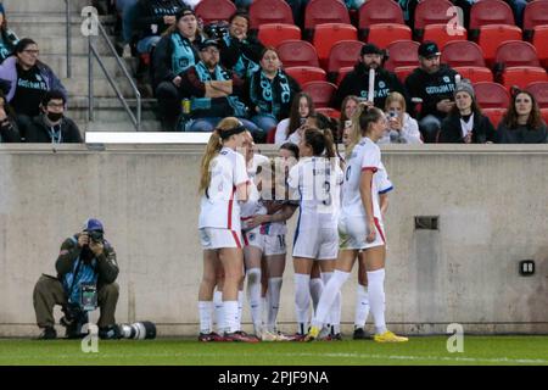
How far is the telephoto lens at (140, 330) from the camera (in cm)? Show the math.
Opposite edges: (119, 331), (156, 329)
Actual span ~ 31.9 cm
Span in pixels = sqrt((156 - 119)**2 + (331 - 329)**2) = 37 px
Focal length ~ 1880 px
Depth = focal length * actual span / span in pixels = 1880 * 31.9 / 37 = 1620.9 cm
